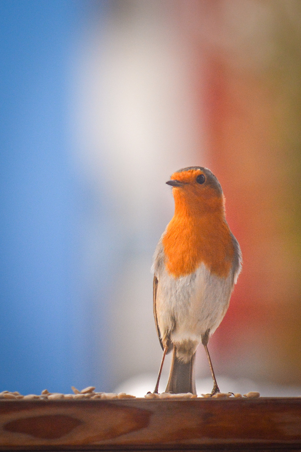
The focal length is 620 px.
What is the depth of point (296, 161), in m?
0.488
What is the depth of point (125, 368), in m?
0.445
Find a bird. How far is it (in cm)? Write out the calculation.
Location: (193, 275)
Opposite edges: (181, 392), (202, 168)
Span in the image = √((202 - 181)² + (392 - 168)²) = 225 px
True span ≈ 13.5 cm
Distance from the camera = focal length × true span / span in the image = 620 × 13.5 / 225 = 37.2 cm
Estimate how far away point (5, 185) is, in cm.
47.0
